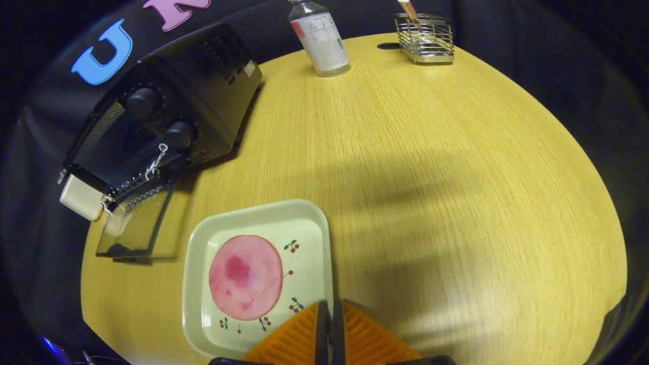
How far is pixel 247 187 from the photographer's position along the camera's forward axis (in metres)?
0.247

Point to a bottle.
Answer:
(318, 35)

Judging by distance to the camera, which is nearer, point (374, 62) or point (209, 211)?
point (209, 211)

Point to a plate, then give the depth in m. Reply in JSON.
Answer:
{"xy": [313, 234], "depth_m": 0.180}

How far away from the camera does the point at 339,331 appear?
0.299 ft

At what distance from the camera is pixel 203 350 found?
124 millimetres

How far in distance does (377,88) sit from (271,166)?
18.3 centimetres

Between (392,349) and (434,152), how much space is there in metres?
0.186

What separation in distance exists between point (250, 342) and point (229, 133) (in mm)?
258

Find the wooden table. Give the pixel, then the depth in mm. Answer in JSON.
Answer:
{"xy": [435, 185], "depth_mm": 176}

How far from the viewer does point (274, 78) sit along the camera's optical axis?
41.6 cm

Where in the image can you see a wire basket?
(424,39)

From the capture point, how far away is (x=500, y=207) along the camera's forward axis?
0.144 meters

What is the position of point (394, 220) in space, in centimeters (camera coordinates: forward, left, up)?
(17.0, -5.5, -3.3)

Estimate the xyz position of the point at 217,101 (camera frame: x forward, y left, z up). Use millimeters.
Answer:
(241, 128, 118)

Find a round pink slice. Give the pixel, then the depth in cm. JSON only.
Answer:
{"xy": [245, 277], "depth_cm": 17.3}

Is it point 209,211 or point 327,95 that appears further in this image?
point 327,95

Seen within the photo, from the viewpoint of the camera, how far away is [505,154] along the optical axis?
6.63 inches

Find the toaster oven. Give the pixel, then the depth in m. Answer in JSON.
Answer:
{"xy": [184, 109], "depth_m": 0.197}

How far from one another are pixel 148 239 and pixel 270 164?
0.743ft

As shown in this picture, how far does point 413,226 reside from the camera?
163 mm

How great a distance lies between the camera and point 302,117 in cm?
29.0

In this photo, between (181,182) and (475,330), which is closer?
(475,330)
